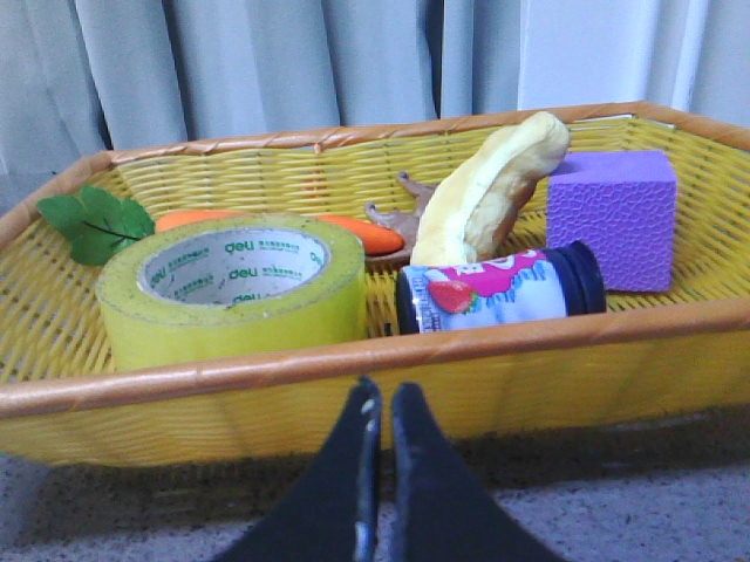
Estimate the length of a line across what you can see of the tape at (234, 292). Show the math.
Actual size ≈ 10.3 cm
Opposite edges: (98, 300), (363, 267)
Size in pixels = sqrt((363 - 98)^2 + (300 - 267)^2) = 267 px
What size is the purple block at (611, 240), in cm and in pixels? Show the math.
Actual size ≈ 7.7 cm
Opposite edges: (611, 152), (611, 289)
Size in pixels = 289 - 152 = 137 px
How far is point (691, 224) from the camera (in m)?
0.340
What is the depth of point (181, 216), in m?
0.332
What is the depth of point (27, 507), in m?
0.206
